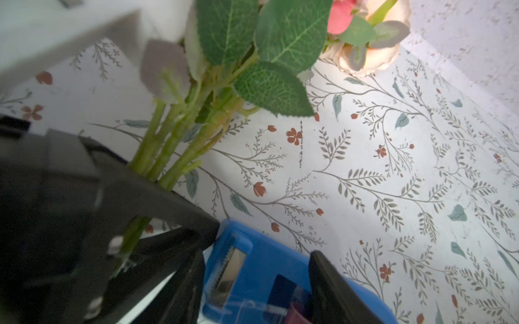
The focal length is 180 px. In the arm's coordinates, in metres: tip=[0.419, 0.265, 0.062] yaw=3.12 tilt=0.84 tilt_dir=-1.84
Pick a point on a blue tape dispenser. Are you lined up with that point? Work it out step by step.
Blue tape dispenser: pixel (260, 287)
Where the gripper would land if lowered vertically: (252, 258)
Error right in the image ≈ 0.005 m
Error up in the image ≈ -0.015 m
Image right, in the arm's axes = (cos(yaw), sin(yaw)) = (cos(3.12), sin(3.12)) = (-1.000, 0.022)
Image up, in the arm's axes = (-sin(yaw), cos(yaw)) = (-0.022, -1.000)
Move = error right × image right + error up × image up = 0.005 × (-1.000, 0.022) + (-0.015) × (-0.022, -1.000) = (-0.005, 0.015) m
Goal = tip + move = (0.419, 0.265) + (-0.005, 0.015) = (0.414, 0.280) m
Distance to move = √((-0.005)² + 0.015²) = 0.016 m
Lined up (within 0.02 m)? 0.016 < 0.02, so yes
